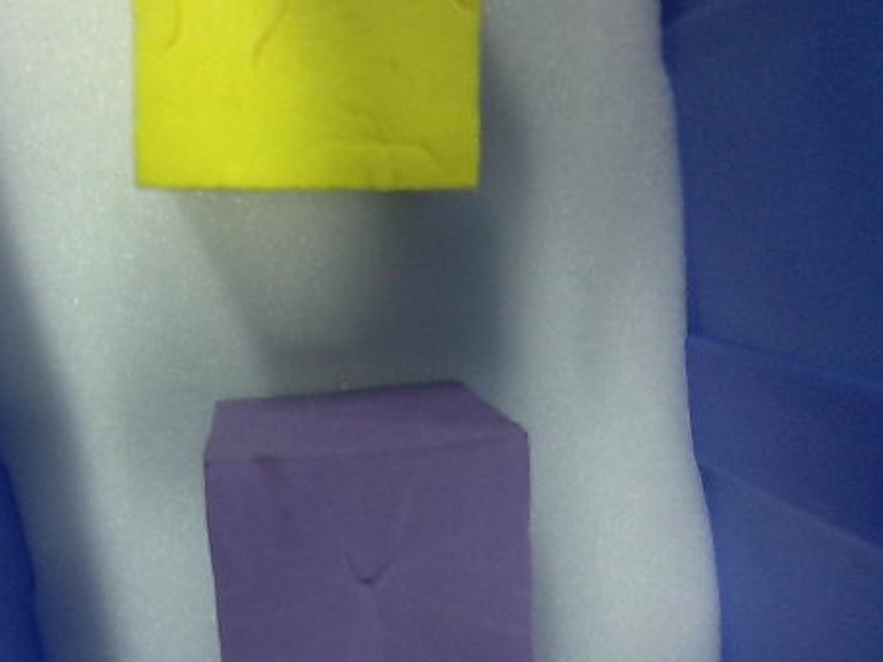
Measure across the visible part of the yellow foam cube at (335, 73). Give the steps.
True span ≈ 5.6 cm
Opposite edges: (135, 73), (479, 73)
Apparent span = 479 − 135 = 344 px
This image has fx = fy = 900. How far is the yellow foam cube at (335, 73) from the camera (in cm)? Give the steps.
Distance = focal length × true span ÷ apparent span = 900 × 5.6 ÷ 344 = 14.7 cm
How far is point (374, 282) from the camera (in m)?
0.219
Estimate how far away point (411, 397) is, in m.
0.207
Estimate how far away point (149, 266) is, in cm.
21.6
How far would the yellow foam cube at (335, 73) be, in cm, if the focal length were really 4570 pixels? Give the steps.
Distance = focal length × true span ÷ apparent span = 4570 × 5.6 ÷ 344 = 74.4 cm
